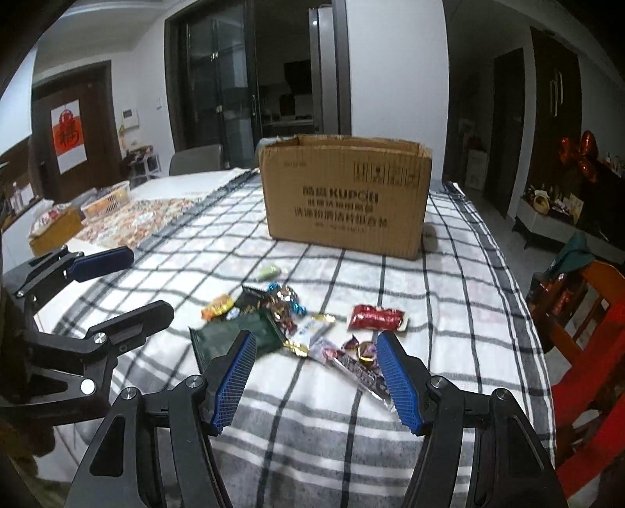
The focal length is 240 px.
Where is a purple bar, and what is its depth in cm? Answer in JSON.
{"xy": [359, 369], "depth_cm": 19.0}
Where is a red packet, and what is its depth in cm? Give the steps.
Location: (377, 316)
Endpoints: (349, 317), (408, 319)
Apparent size = √((408 - 349)² + (319 - 317)²) = 59 px
Actual size ≈ 6.1 cm
Distance from the camera = focal length × actual size / apparent size = 240 × 6.1 / 59 = 24.8 cm
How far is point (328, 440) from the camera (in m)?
0.15
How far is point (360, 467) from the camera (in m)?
0.13
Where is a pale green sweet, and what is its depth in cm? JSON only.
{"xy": [270, 271], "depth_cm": 31.2}
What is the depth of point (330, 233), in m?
0.35
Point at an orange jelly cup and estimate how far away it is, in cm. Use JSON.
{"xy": [219, 304], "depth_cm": 25.4}
